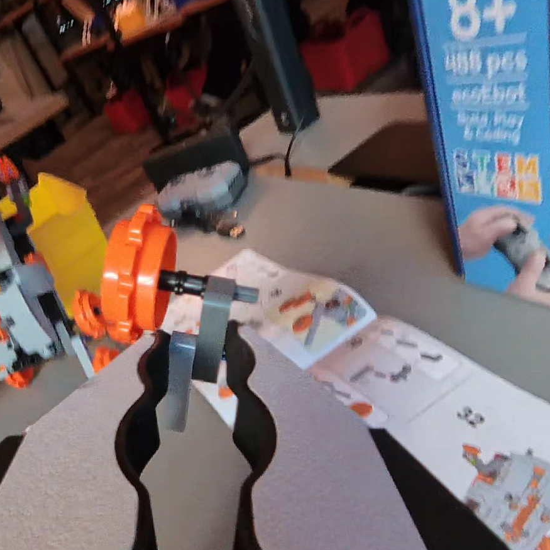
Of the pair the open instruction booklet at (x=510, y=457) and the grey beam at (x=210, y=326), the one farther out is the open instruction booklet.
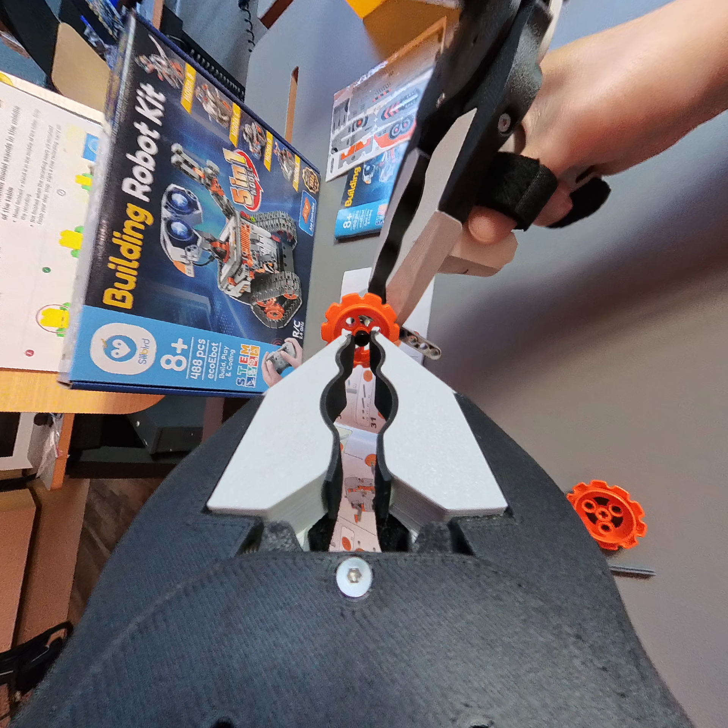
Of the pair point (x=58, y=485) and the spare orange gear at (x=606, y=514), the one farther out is point (x=58, y=485).
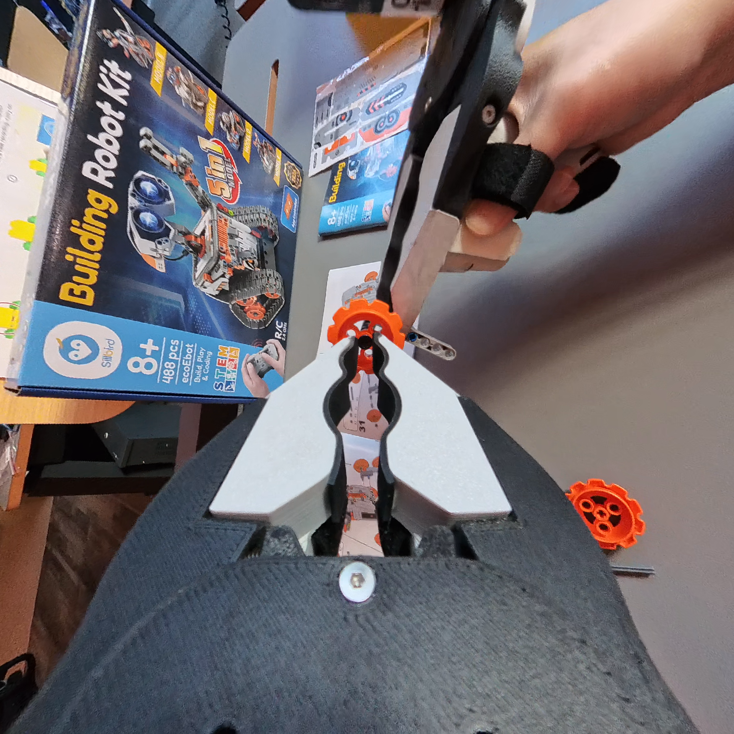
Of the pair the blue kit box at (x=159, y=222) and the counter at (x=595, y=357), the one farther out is the blue kit box.
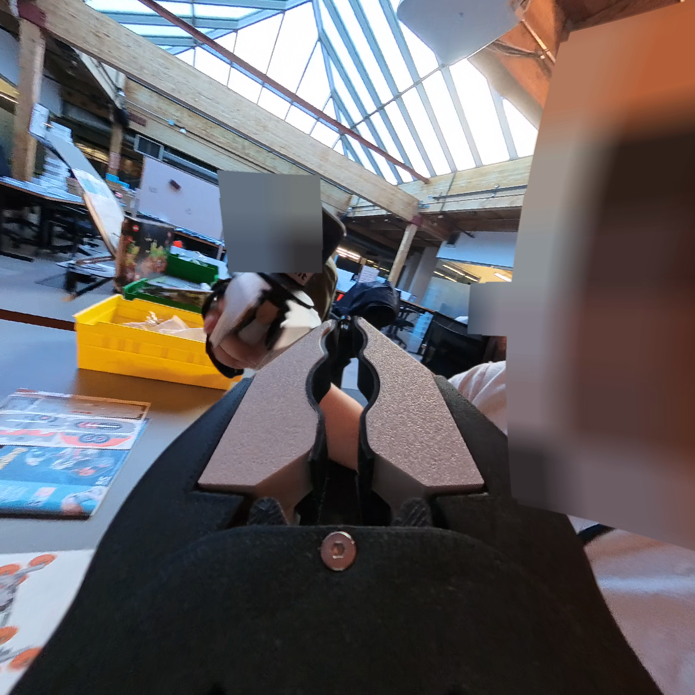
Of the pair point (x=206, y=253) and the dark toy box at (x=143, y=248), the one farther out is point (x=206, y=253).
